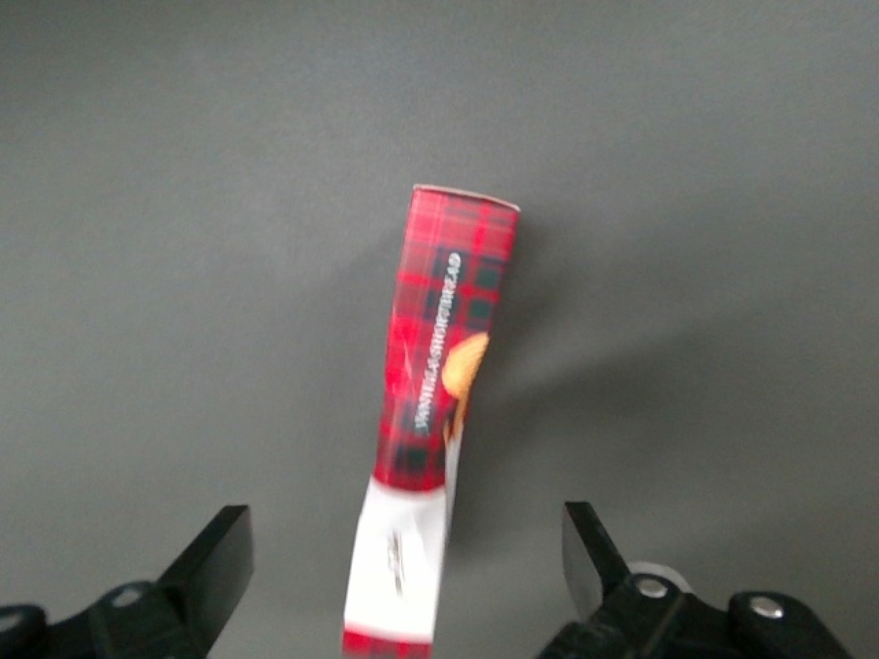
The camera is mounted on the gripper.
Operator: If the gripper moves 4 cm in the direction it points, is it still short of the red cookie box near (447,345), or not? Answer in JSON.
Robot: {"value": true}
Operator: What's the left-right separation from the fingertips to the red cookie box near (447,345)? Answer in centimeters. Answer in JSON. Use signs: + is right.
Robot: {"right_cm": 1.4}
